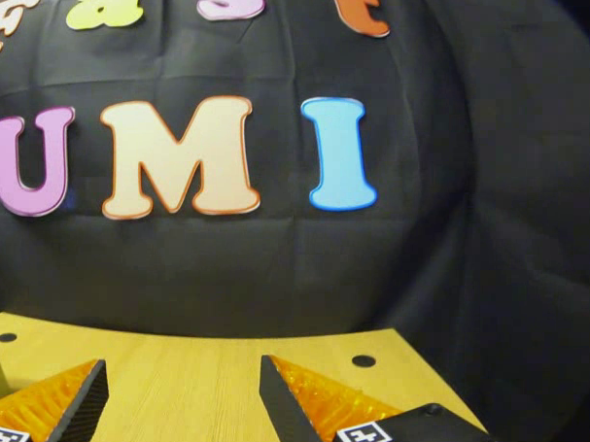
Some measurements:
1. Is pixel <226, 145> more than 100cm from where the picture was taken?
No
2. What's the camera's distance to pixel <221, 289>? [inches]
Around 26.2in
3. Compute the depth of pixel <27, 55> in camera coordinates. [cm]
Around 49.4cm
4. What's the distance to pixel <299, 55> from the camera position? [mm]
Around 696mm
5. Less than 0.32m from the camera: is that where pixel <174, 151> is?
No
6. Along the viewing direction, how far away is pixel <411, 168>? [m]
Around 0.750m
